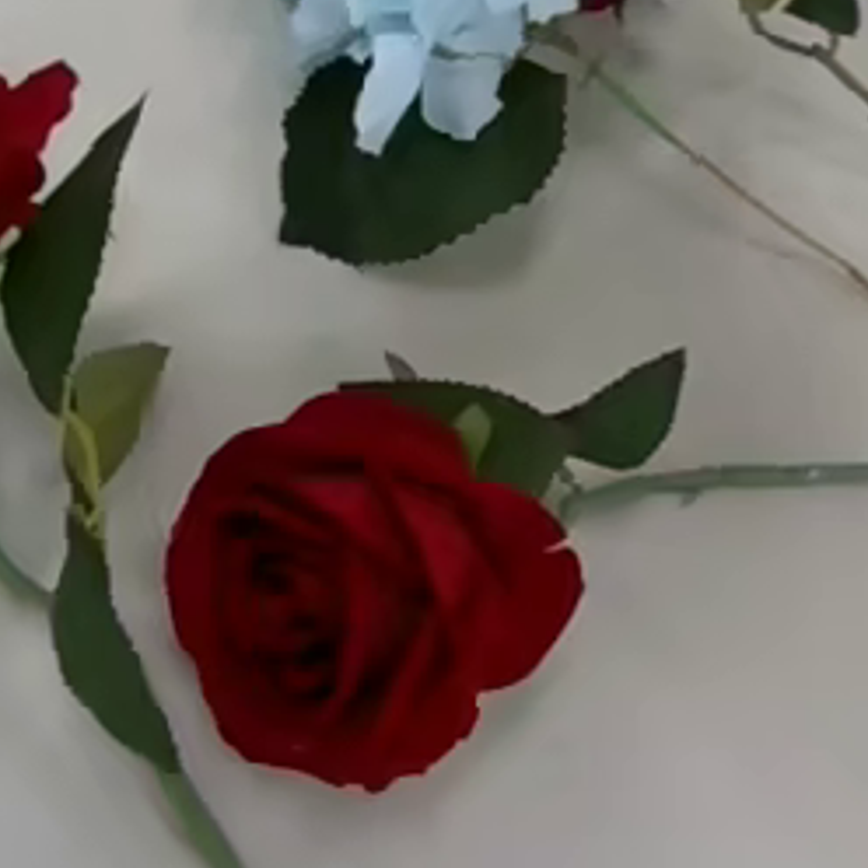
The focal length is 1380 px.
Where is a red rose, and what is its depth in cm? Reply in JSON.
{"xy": [341, 589], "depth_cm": 30.2}
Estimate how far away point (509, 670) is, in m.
0.32
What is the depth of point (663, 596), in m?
0.44
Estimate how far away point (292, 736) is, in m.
0.30
